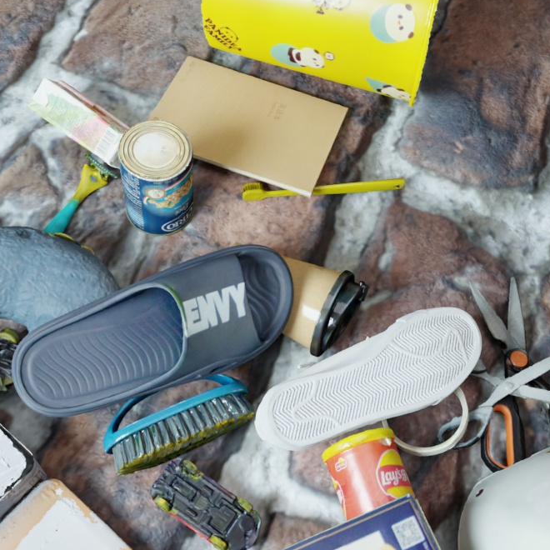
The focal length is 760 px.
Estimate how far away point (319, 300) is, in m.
0.732
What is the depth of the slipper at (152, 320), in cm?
67.8
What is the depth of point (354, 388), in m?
0.701
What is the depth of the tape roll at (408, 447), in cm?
75.8
